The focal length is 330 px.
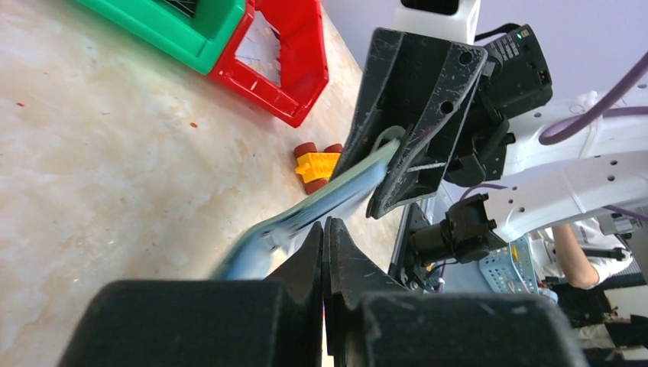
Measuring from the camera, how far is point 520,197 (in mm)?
454

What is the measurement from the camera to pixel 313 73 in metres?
0.392

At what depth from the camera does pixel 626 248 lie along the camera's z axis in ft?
4.090

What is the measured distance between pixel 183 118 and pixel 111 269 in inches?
5.67

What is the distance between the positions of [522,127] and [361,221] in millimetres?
244

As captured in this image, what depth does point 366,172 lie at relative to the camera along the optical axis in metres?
0.183

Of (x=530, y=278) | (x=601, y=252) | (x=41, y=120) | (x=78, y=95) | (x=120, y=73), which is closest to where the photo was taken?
(x=41, y=120)

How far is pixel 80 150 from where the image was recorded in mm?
225

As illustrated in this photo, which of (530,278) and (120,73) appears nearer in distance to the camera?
(120,73)

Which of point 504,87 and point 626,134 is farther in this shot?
point 626,134

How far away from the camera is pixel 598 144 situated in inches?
12.80

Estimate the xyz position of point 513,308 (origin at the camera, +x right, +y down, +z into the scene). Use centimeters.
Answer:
(1.9, 1.3, 3.4)

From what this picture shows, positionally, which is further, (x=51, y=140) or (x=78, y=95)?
(x=78, y=95)

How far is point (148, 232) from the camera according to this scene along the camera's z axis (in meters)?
0.242

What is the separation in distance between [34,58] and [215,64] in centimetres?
12.9

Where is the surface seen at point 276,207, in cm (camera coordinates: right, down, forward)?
(-5.7, 2.6, 35.7)

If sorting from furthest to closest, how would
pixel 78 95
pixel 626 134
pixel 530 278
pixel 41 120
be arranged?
1. pixel 530 278
2. pixel 626 134
3. pixel 78 95
4. pixel 41 120

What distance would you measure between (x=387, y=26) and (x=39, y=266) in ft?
2.262

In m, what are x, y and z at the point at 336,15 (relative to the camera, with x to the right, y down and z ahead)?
(0.015, -0.363, 0.710)

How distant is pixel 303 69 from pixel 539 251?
54.79 inches

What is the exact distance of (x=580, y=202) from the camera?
40.7cm

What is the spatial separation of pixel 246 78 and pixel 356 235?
25.2 centimetres

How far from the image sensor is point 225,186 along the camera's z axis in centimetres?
31.1
